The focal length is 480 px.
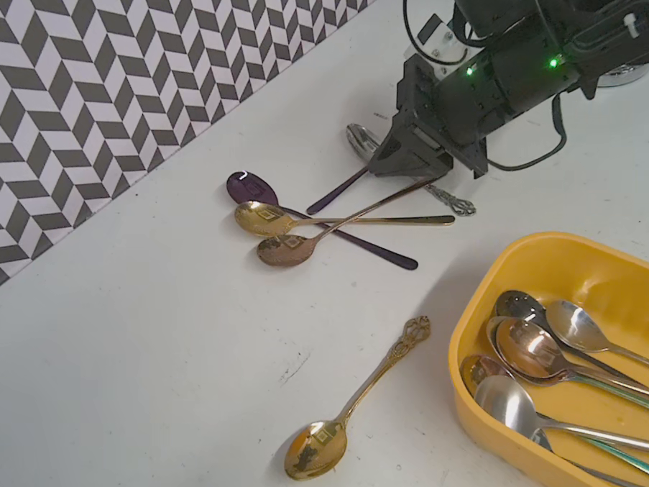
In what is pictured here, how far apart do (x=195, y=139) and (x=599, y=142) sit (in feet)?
1.47

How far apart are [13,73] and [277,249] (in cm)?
27.0

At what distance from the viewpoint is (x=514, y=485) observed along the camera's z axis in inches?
12.51

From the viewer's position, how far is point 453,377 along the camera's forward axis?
0.31 metres

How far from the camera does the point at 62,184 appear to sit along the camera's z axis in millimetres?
496

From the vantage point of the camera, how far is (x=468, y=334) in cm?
33.9

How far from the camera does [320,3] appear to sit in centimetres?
68.7

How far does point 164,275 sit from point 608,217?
1.379ft

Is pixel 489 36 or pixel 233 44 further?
pixel 233 44

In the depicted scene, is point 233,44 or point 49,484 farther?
point 233,44

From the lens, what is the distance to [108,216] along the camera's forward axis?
52.4 centimetres

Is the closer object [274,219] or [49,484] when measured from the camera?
[49,484]

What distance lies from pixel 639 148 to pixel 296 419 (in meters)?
0.43

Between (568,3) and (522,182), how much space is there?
19.5 cm

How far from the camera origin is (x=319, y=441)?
33.2 cm

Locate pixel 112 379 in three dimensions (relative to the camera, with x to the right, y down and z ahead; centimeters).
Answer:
(-17.7, 10.8, 39.5)

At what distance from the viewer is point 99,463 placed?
35.1 centimetres

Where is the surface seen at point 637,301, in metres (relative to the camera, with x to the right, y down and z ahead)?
(0.230, 0.040, 0.356)

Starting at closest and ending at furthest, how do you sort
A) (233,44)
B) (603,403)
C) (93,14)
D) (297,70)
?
(603,403)
(93,14)
(233,44)
(297,70)

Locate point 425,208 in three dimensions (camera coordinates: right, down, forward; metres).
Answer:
(0.100, -0.030, 0.480)

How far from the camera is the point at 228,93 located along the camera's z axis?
617mm

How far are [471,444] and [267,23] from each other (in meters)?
0.52

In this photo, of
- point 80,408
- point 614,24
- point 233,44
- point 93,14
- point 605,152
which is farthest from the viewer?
point 233,44
